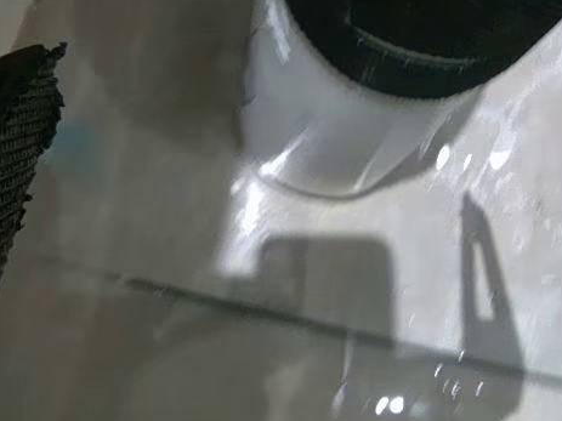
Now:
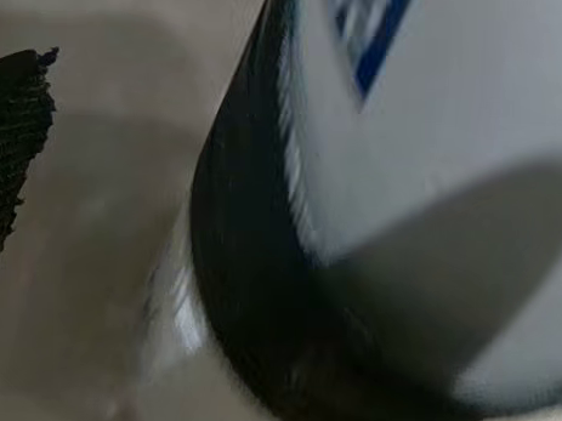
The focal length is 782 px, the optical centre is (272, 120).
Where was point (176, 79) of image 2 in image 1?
out of view
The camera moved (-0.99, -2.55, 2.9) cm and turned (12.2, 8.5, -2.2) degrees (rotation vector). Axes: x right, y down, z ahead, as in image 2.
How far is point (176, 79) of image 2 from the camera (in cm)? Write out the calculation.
Same point in image 1: out of view, so can't triangulate
Estimated depth ≈ 30.9 cm
